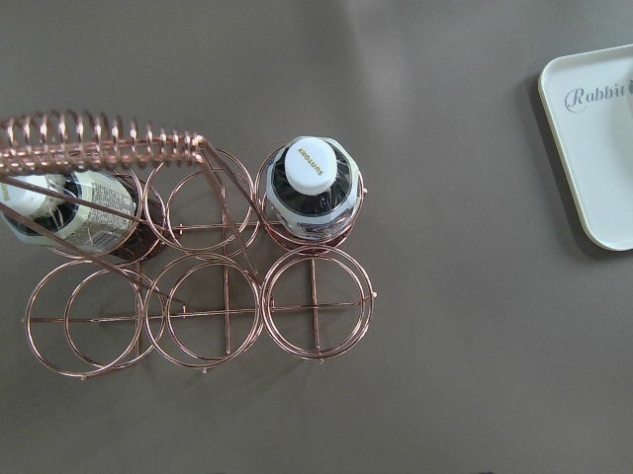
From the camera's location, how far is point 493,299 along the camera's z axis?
0.467 metres

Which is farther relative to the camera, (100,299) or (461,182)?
(461,182)

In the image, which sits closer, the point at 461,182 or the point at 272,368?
the point at 272,368

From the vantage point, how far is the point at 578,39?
0.525m

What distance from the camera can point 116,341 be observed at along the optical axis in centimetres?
45.3

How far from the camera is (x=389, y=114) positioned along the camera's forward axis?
50.2cm

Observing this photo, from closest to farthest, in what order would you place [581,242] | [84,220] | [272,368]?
[84,220], [272,368], [581,242]

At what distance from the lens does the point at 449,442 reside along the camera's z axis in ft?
1.446

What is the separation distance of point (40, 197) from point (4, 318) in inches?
10.33

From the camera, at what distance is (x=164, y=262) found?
46.7cm

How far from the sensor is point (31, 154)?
152mm

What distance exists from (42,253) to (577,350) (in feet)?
1.800

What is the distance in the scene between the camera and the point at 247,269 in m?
0.467

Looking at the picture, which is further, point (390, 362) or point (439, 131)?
point (439, 131)

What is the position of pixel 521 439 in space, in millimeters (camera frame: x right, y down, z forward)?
(197, 194, 443)

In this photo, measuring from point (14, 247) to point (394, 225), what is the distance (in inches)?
15.34

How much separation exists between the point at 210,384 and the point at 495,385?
279mm

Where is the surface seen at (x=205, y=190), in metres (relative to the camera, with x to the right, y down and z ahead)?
(-0.117, -0.052, 0.483)

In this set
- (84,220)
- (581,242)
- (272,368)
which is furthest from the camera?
(581,242)

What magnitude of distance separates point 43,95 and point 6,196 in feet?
1.000

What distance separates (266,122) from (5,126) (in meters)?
0.358

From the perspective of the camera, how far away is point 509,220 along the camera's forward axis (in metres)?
0.483

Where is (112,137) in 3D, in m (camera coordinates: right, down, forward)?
(-0.069, -0.035, 0.155)
